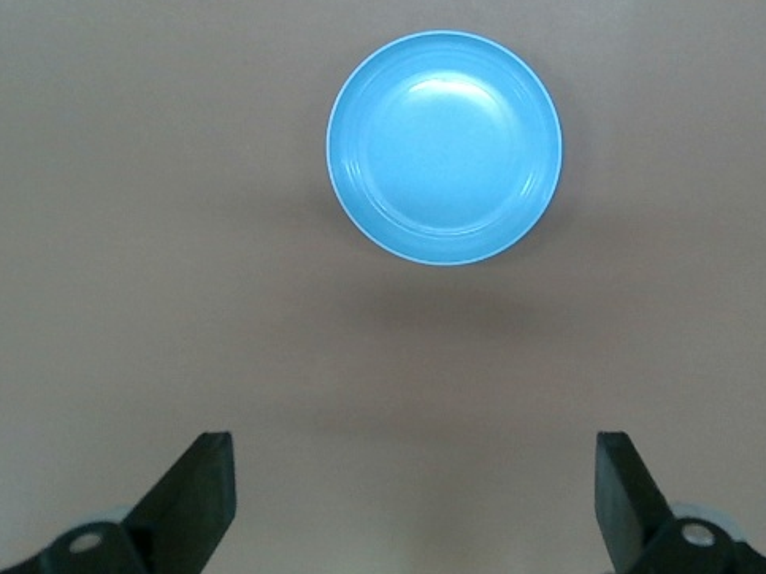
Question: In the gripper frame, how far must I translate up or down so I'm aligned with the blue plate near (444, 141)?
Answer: Up 0.091 meters.

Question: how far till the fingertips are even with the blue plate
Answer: 0.376 meters.

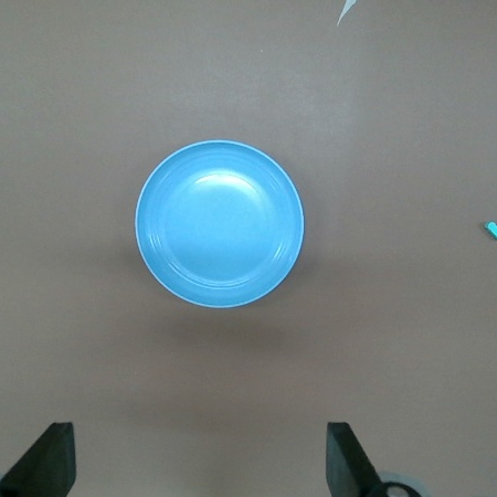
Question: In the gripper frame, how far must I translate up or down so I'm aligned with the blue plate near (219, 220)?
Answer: Up 0.091 meters.

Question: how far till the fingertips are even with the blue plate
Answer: 0.363 meters.

